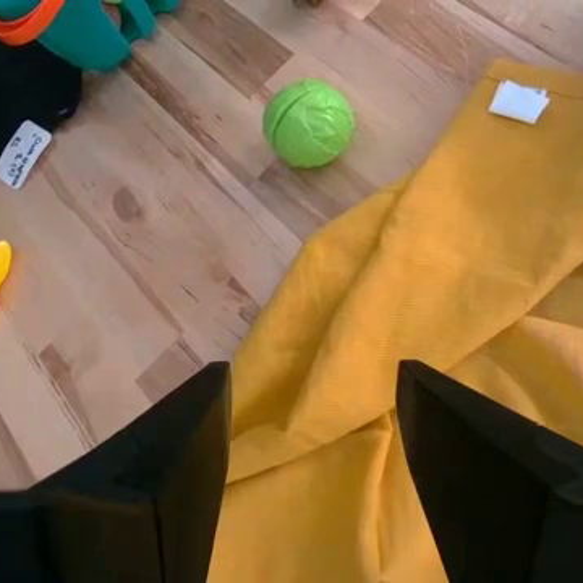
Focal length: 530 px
Query: Asked which side of the white tag at (31, 138) the green ball is on, which answer would be a lie, left or right?
Result: left
Query: A hand sweeping in sideways from the right side of the frame would come level with which one first, the white tag at (31, 138) or the green ball?
Result: the green ball
